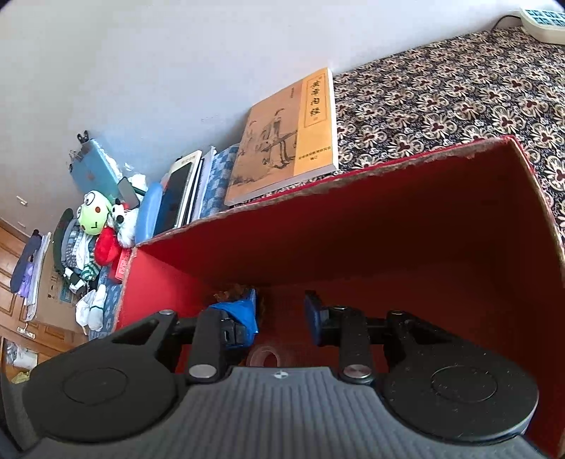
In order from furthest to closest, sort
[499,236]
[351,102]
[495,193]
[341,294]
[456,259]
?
[351,102], [341,294], [456,259], [499,236], [495,193]

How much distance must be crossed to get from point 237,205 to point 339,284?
220 millimetres

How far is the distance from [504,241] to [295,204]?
0.437ft

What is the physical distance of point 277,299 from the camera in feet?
0.831

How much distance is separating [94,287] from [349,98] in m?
0.862

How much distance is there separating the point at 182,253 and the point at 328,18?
409mm

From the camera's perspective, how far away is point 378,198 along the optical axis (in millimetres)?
120

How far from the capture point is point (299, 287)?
0.245 m

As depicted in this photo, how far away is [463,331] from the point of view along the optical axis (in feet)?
0.475

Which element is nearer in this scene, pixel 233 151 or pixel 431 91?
pixel 431 91

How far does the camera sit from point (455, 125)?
223 millimetres

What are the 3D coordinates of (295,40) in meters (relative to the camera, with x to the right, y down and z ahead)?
(0.023, -0.322, 0.363)

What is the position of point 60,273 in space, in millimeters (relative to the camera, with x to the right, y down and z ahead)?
(-714, 141, 617)

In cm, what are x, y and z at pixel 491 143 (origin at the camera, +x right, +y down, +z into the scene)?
(8.4, -3.5, 7.6)

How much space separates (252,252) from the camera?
0.195 metres

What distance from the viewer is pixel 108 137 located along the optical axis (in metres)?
0.565

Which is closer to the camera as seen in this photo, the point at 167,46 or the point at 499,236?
the point at 499,236

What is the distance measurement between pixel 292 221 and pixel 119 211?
1.656 ft

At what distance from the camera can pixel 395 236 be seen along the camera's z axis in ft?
0.490

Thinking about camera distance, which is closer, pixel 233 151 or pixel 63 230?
pixel 233 151

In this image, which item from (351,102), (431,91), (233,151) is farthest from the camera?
(233,151)

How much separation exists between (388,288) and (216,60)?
466 millimetres

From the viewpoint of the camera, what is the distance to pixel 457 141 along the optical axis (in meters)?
0.214
